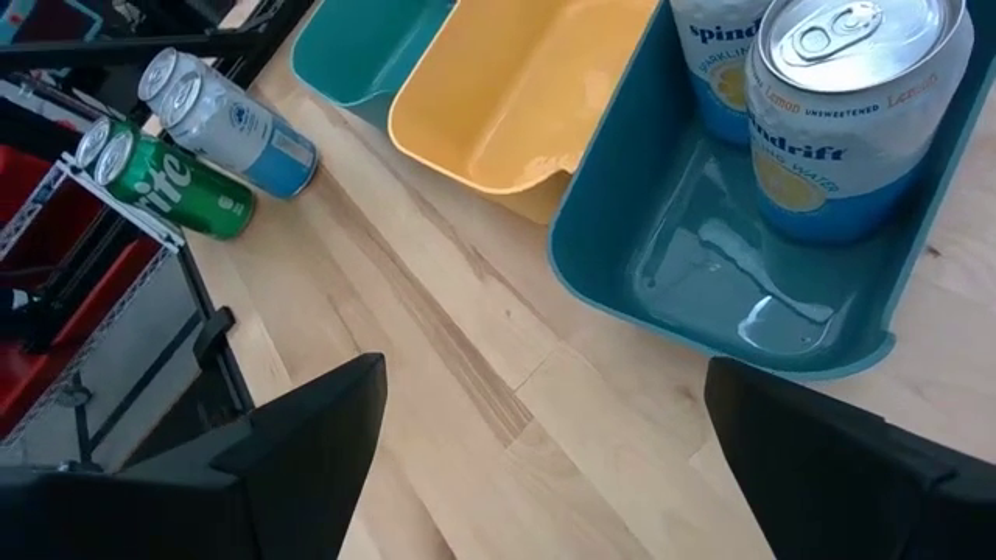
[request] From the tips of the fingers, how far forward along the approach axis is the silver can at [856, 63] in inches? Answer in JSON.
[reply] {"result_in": 3}
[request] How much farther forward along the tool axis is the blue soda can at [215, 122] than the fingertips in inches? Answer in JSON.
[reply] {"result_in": 13}
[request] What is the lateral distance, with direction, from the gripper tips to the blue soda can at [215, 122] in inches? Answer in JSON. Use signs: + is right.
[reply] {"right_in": -9}
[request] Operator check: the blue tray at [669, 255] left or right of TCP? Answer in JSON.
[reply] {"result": "right"}
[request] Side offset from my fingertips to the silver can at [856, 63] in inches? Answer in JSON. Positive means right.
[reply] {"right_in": 4}
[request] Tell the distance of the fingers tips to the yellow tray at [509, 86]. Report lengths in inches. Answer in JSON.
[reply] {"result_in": 13}
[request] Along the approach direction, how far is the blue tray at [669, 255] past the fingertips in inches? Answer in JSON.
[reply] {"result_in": 7}
